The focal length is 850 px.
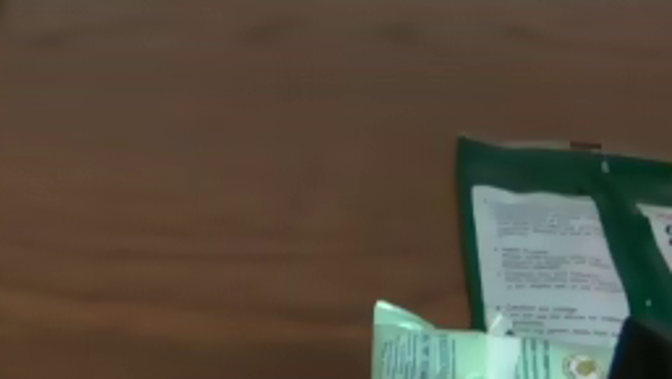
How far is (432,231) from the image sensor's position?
39.2 centimetres

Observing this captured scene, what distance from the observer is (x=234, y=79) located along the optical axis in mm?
483

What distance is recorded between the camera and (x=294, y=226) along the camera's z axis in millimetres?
385

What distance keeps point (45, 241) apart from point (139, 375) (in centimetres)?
8.5

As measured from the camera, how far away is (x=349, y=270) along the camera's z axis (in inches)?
14.38

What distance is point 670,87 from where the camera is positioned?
1.686 feet

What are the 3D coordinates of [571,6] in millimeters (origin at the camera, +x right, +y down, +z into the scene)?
(153, -123, 594)

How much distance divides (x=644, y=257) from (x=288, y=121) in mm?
177

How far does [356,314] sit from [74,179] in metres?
0.150

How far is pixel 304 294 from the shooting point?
351mm

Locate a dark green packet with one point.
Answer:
[631,244]

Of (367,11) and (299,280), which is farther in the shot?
(367,11)

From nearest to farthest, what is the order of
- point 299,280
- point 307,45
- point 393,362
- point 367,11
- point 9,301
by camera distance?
point 393,362 < point 9,301 < point 299,280 < point 307,45 < point 367,11

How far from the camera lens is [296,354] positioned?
1.067 feet

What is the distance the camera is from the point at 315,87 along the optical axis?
1.580 ft

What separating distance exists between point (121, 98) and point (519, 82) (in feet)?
0.737

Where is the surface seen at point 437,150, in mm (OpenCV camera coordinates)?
(49, -21, 444)

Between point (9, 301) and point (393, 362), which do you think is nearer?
point (393, 362)
